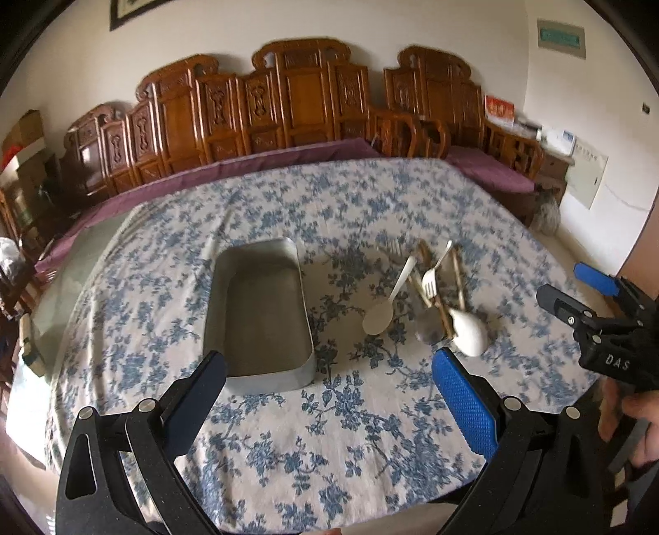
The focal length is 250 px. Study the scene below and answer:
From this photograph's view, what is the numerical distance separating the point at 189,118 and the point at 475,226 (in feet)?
4.66

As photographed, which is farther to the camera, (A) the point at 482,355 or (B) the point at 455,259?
(B) the point at 455,259

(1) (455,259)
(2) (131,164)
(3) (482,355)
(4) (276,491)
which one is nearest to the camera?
(4) (276,491)

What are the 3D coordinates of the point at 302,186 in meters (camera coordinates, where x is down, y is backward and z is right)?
(-0.238, -0.611, -0.067)

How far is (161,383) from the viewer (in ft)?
0.86

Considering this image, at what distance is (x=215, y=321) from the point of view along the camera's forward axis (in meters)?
0.30

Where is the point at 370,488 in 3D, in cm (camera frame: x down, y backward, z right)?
(20.6, -18.5, 4.1)

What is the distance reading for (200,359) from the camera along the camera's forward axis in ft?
0.96

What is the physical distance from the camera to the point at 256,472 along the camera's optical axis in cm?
19.8

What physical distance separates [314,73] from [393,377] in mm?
1416

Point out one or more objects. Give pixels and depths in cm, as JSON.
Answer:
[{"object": "white ceramic spoon", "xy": [468, 329], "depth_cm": 28.5}, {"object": "floral tablecloth", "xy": [350, 432], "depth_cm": 23.0}, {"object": "empty grey metal tray", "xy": [258, 313], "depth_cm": 34.3}, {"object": "white fork", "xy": [431, 280], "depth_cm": 35.0}]

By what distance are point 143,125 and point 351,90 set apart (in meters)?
1.20

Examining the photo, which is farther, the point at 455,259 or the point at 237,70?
the point at 237,70

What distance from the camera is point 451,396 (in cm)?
9.1

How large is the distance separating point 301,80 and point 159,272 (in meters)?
1.21

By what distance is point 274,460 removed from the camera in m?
0.21

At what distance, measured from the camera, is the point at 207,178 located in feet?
3.29

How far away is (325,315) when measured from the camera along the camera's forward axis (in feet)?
1.11
